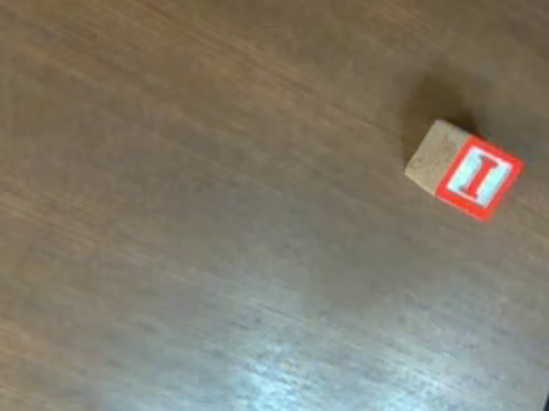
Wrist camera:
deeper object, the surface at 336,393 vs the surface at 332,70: surface at 336,393
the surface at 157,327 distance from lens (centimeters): 34
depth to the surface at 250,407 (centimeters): 37
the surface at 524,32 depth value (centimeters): 33
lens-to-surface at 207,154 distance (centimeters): 31
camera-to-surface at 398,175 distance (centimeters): 34
